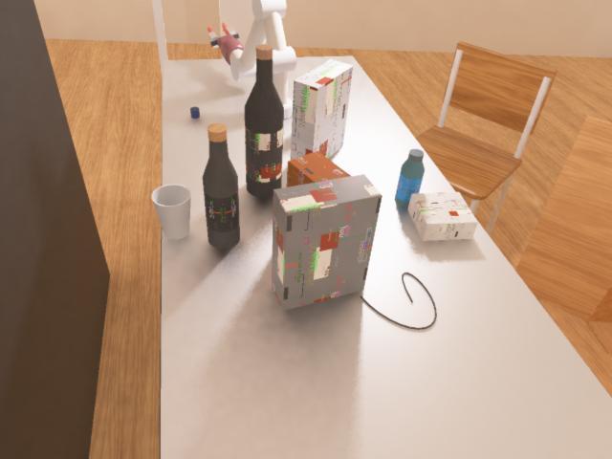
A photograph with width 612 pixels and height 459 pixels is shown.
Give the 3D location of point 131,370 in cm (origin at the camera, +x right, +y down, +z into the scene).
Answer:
(-62.0, 50.1, 174.4)

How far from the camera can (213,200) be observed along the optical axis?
32.75 inches

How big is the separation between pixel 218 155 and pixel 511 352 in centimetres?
55.4

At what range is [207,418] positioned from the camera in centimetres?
64.8

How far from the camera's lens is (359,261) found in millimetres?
789

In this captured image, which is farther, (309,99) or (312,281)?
(309,99)

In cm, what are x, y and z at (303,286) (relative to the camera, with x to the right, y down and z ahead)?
(-0.4, 9.0, 77.6)

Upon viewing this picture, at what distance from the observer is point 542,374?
2.403ft

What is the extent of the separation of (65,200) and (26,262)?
0.422 m

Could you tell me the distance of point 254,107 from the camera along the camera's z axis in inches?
35.76

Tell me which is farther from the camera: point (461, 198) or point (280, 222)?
point (461, 198)

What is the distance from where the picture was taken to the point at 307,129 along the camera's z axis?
41.40 inches

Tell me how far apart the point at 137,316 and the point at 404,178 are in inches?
53.10

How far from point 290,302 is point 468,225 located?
38.9 centimetres

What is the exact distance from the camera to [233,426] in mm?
641

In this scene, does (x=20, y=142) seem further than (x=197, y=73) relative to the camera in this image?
No

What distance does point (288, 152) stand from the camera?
1.174m
